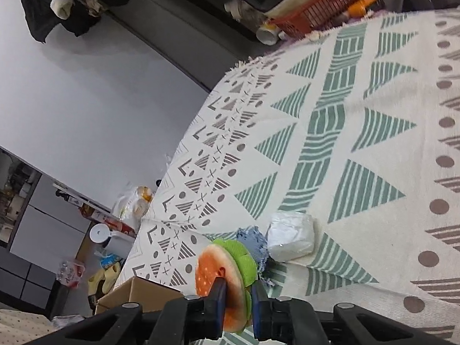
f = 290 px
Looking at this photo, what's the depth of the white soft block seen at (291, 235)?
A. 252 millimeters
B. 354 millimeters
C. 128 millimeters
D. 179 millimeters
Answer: A.
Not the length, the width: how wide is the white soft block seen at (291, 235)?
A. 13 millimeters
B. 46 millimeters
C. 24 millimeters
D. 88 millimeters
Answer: B.
